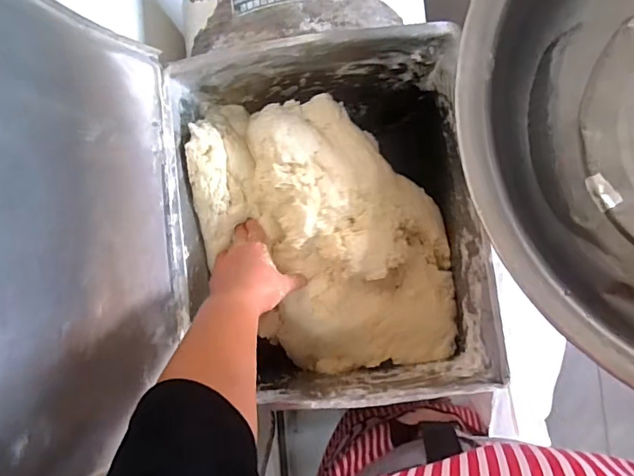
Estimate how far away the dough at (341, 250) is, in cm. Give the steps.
Edges: (322, 92), (320, 373)
Real size ~ 34.5 cm
Size in the image = sqrt((322 - 320)**2 + (373 - 92)**2) = 281 px
Focal length ~ 490 px
Depth = focal length * real size / size in the image = 490 * 34.5 / 281 = 60.2 cm
